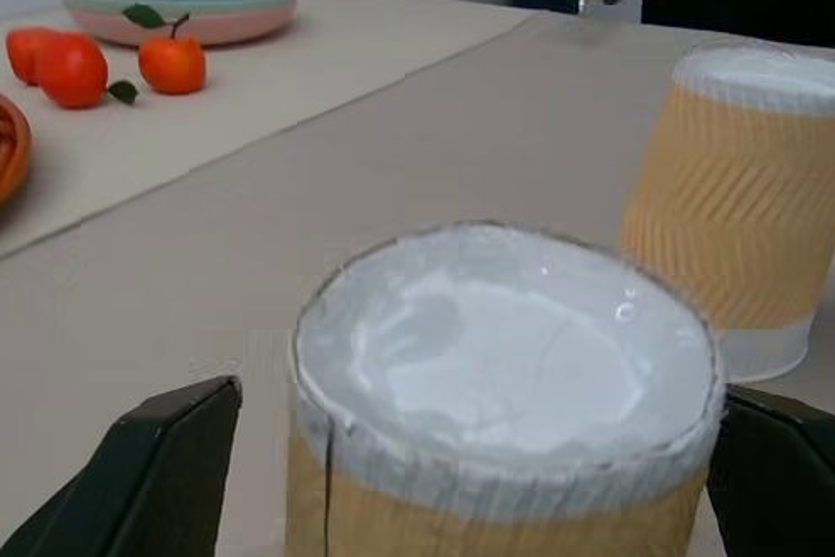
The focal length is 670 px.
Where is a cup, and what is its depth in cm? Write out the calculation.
Pixel: (508, 394)
Endpoints: (289, 482), (697, 501)
Size in pixels = √((697 − 289)² + (501 − 482)²) = 408 px
Actual size ≈ 4.8 cm
Distance = focal length × actual size ÷ size in pixels = 670 × 4.8 ÷ 408 = 7.9 cm
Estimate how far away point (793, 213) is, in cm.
17.8
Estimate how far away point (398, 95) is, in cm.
43.0
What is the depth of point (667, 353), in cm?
8.0
